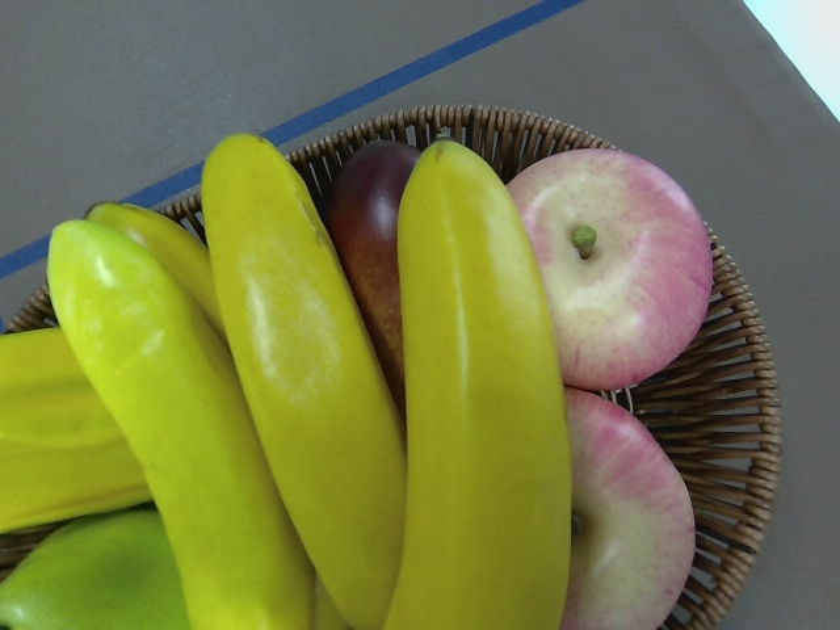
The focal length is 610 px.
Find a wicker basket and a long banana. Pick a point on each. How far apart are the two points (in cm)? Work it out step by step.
Wicker basket: pixel (710, 407), depth: about 23.3 cm
Long banana: pixel (488, 511), depth: about 13.6 cm
Offset in the image plane: about 9.7 cm
Depth offset = 23.3 - 13.6 = 9.7 cm
Distance = sqrt(offset in the image plane^2 + depth offset^2) = sqrt(9.7^2 + 9.7^2) = 13.7 cm
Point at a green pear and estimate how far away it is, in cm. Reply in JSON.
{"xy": [103, 571], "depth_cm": 17.9}
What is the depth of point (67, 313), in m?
0.18
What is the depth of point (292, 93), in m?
0.31
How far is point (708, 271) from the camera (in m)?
0.19
